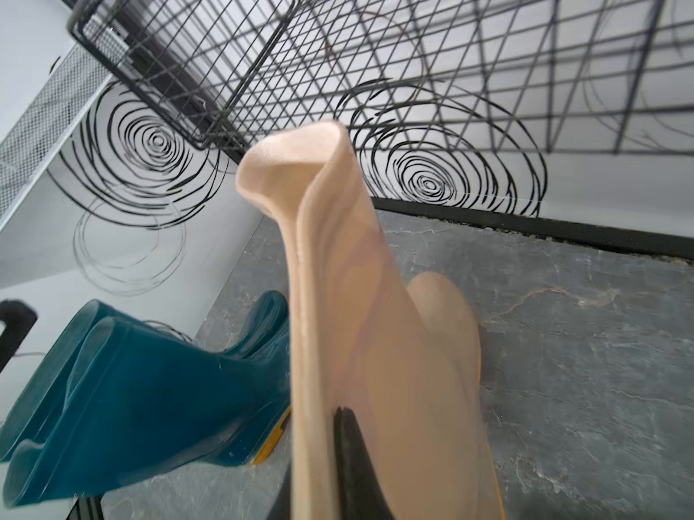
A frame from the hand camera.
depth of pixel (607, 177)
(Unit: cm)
31.1 cm
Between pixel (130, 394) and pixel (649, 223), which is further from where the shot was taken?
Pixel (649, 223)
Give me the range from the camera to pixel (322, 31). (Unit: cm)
32.2 cm
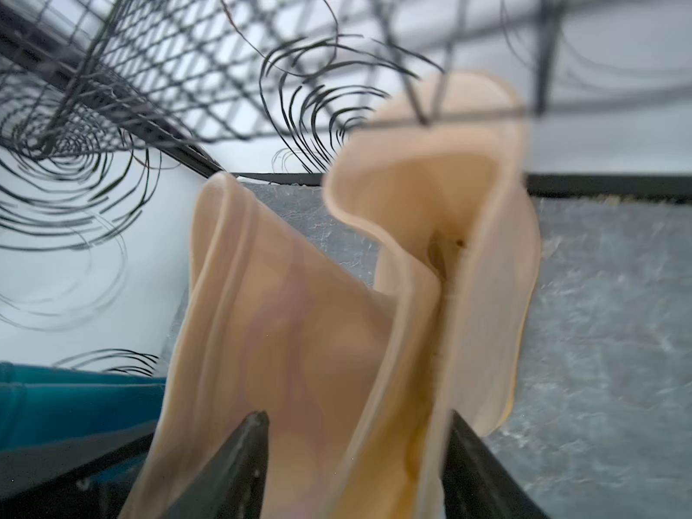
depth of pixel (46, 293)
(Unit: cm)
50.1 cm
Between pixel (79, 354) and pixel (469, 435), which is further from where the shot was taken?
Pixel (79, 354)
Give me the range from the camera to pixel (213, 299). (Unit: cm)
12.4 cm
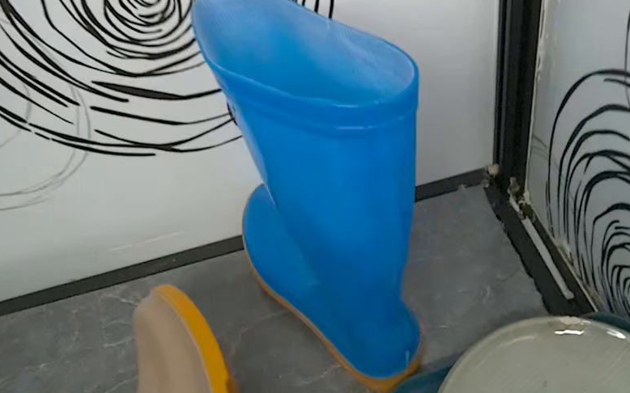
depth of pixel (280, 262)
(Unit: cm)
49.0 cm
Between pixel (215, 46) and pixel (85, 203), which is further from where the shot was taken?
Pixel (85, 203)
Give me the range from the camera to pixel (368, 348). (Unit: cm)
40.1 cm
